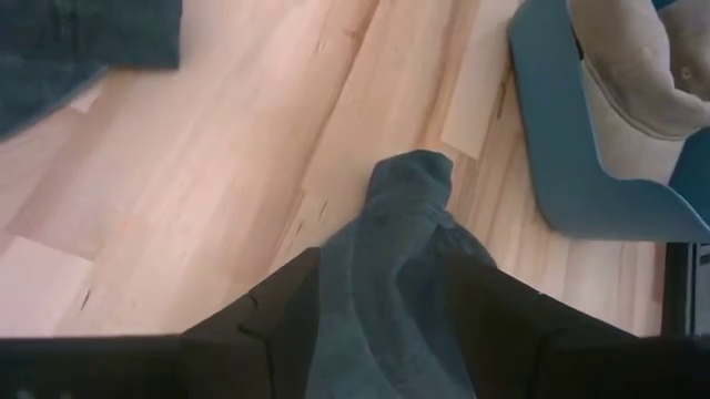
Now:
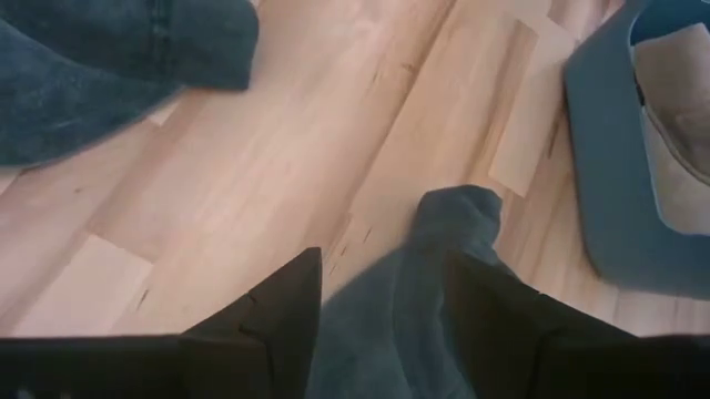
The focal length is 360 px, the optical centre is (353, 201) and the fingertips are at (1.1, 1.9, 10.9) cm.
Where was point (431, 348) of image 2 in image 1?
[391, 316]
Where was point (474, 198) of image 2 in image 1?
[425, 164]
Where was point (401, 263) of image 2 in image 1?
[356, 234]
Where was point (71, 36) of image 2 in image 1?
out of view
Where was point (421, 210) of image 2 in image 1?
[374, 179]
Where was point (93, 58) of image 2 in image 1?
out of view
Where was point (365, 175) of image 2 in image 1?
[315, 149]
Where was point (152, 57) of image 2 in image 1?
[60, 35]
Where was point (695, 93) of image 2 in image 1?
[626, 42]
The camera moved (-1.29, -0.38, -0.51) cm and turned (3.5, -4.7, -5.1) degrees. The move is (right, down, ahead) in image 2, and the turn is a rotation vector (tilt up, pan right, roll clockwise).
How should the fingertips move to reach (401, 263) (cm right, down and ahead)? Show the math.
In image 1: (356, 234)
Lens distortion: small
Without the rotation = (356, 234) rotated by (-3.5, 4.7, 5.1) degrees = (382, 258)
Disparity in x = 382 - 401 = -19 px
Pixels from centre = 382 - 353 = 29 px
Depth = (focal length * move right - pixels from centre * move ahead) / disparity = (360 * (-1.29) - 29 * (-0.51)) / (-19) = (-464.4 - (-14.79)) / (-19) = -449.61 / (-19) = 23.7 cm
Right of the camera = (x - centre x) * depth / focal length = (401 - 353) * 23.7 / 360 = 3.2 cm
Down from the camera = (y - centre y) * depth / focal length = (263 - 201) * 23.7 / 360 = 4.1 cm
Offset = (right, down, depth) - fingertips = (3.2, 4.1, 23.7) - (1.1, 1.9, 10.9) = (2.1, 2.2, 12.8) cm
Would closing now pinch that exact spot? no
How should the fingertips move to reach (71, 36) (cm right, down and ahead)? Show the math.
In image 1: out of view, so can't triangulate
Depth ~ 19.6 cm
Right of the camera ~ -15.5 cm
Down from the camera ~ -9.1 cm
Offset = (right, down, depth) - fingertips = (-15.5, -9.1, 19.6) - (1.1, 1.9, 10.9) = (-16.6, -11.0, 8.7) cm
Would closing now pinch that exact spot? no
